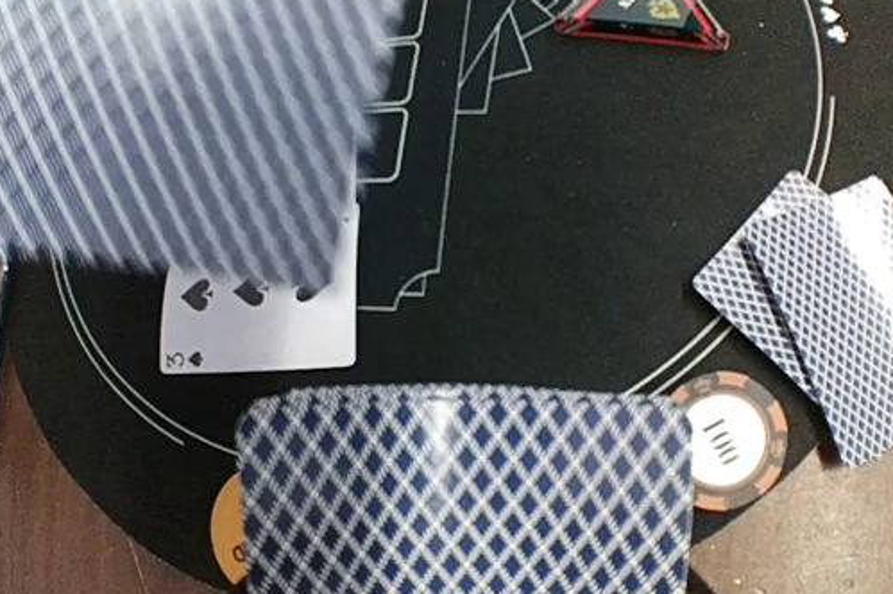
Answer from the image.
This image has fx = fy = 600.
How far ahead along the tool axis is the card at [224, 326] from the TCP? 4.7 in from the fingertips.
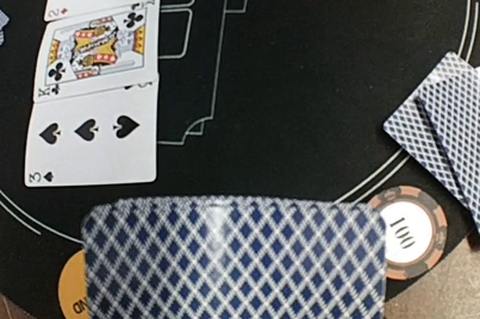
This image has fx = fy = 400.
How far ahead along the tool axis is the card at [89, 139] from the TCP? 4.8 in from the fingertips.
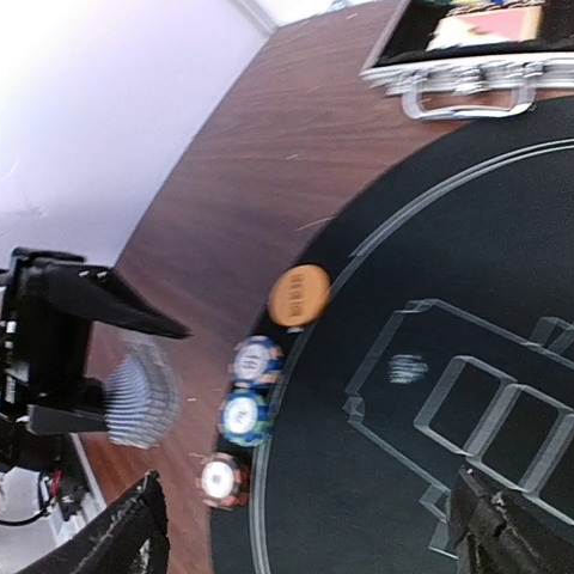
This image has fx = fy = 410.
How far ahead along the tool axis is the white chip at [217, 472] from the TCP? 4.7 in from the fingertips.
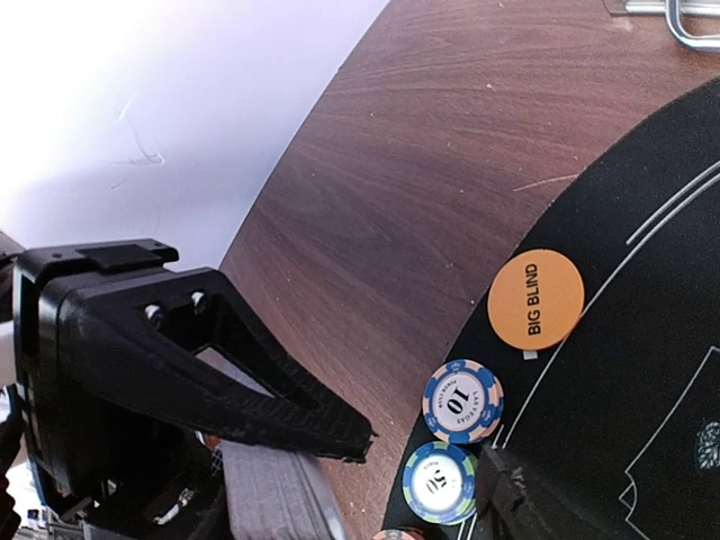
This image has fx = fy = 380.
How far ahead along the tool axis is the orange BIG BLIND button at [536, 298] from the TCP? 3.2 in from the fingertips.
